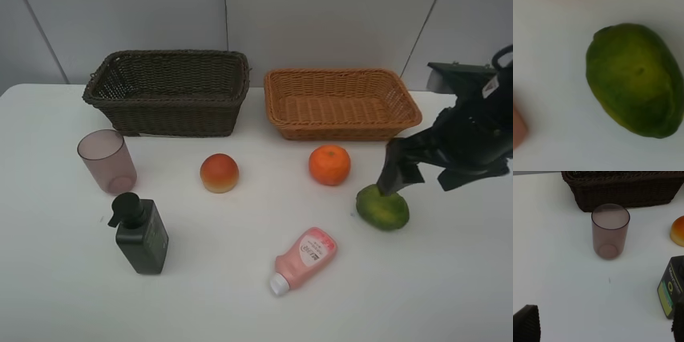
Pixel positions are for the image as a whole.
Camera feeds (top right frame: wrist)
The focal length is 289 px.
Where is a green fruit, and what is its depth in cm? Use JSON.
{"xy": [636, 80], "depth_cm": 18.4}
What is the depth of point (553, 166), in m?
0.267
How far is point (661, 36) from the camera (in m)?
0.235
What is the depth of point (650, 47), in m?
0.187
